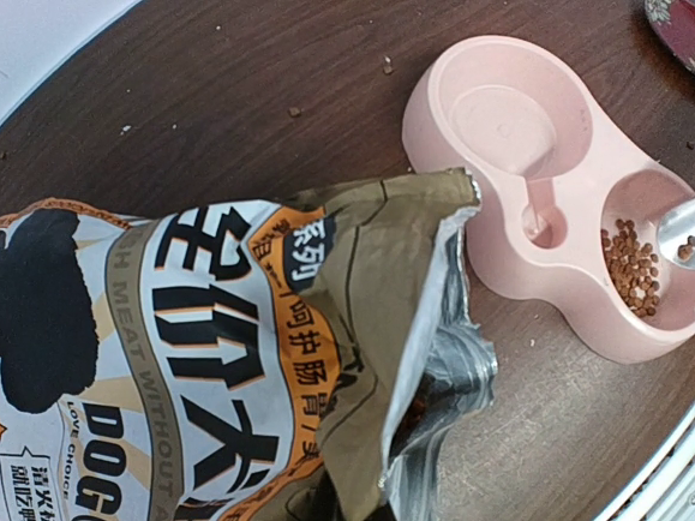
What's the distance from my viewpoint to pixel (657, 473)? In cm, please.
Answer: ~24.0 cm
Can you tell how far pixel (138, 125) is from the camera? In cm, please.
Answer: ~33.3 cm
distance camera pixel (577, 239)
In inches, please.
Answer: ~9.3 in
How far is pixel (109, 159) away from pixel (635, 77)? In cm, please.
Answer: ~53.4 cm
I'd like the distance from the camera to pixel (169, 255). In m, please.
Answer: ~0.145 m
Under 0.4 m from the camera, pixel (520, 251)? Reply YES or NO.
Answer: YES
